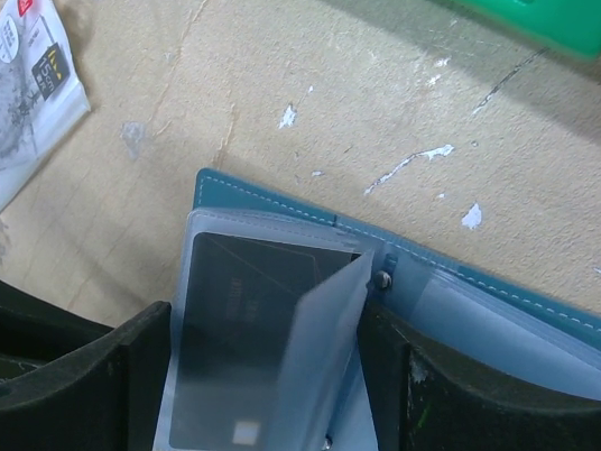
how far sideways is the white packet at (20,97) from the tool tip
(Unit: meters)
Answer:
0.136 m left, approximately.
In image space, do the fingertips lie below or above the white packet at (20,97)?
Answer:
In the picture, the fingertips are below the white packet at (20,97).
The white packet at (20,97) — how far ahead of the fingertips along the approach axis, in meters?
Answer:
0.141 m ahead.
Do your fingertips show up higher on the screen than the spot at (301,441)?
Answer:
Yes.
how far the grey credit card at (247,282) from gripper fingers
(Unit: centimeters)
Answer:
2.1 cm.
